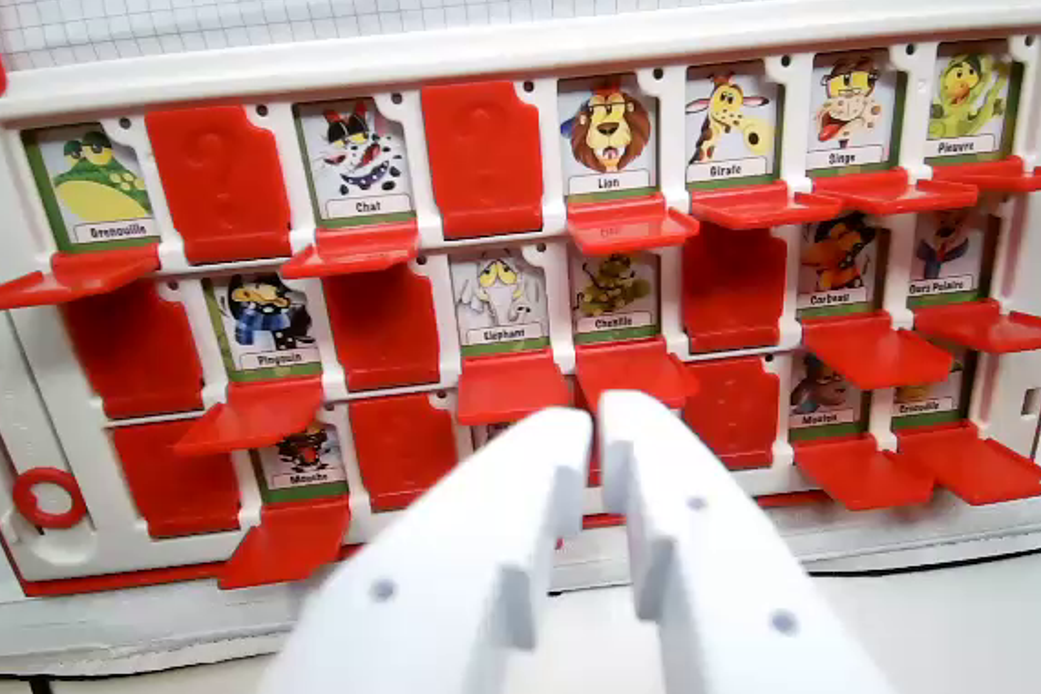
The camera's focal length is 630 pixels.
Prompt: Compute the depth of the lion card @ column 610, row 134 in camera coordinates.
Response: roughly 16.3 cm

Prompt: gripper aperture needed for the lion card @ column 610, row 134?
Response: roughly 2.5 cm

